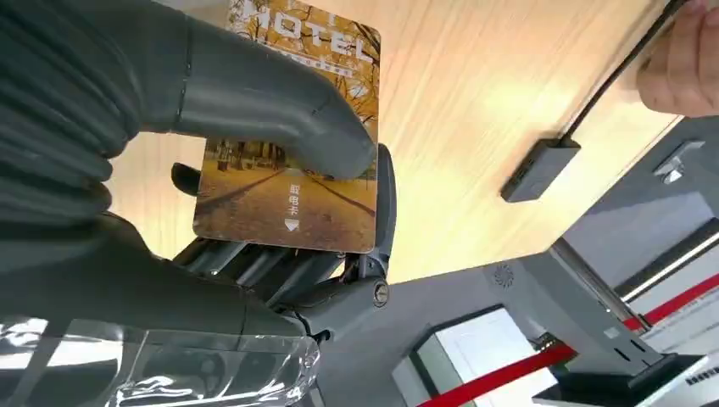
Question: When you look at this photo, can you tell me which of the two, the spot at (438, 387) or the spot at (575, 144), is positioned farther away from the camera that took it? Answer in JSON.
Answer: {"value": "spot at (438, 387)"}

Question: distance from the spot at (575, 144) to the spot at (438, 387)? [metres] Answer in JSON.
Answer: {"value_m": 3.433}

Question: How far off is the spot at (515, 114) from whoever took this picture? [metres] Answer in JSON.
Answer: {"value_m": 0.269}

Question: camera distance: the spot at (427, 194) less than the spot at (436, 105)? Answer in JSON.
Answer: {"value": false}

Question: What depth does the camera see the spot at (422, 136) at? [metres] Answer in JSON.
Answer: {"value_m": 0.240}

Question: what is distance of the spot at (480, 109) to the camera
[metres] Answer in JSON.
Answer: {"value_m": 0.247}

